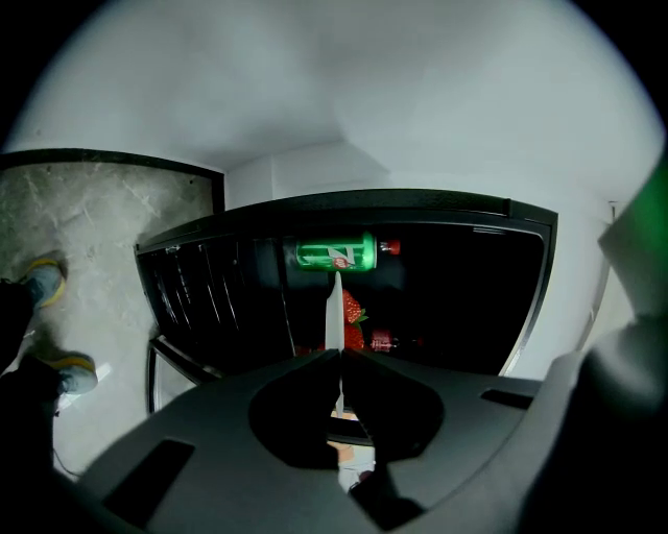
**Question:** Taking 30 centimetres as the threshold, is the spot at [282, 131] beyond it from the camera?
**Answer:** Yes.

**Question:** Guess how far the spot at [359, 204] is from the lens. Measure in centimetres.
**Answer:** Close to 15.0 centimetres.

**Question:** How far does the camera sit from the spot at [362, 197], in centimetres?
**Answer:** Approximately 14.8 centimetres.

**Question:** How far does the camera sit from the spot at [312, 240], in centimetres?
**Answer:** Close to 21.5 centimetres.

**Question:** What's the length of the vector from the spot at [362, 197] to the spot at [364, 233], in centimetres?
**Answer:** Close to 6.1 centimetres.

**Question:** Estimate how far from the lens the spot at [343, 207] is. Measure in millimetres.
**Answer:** It's about 154 millimetres away.

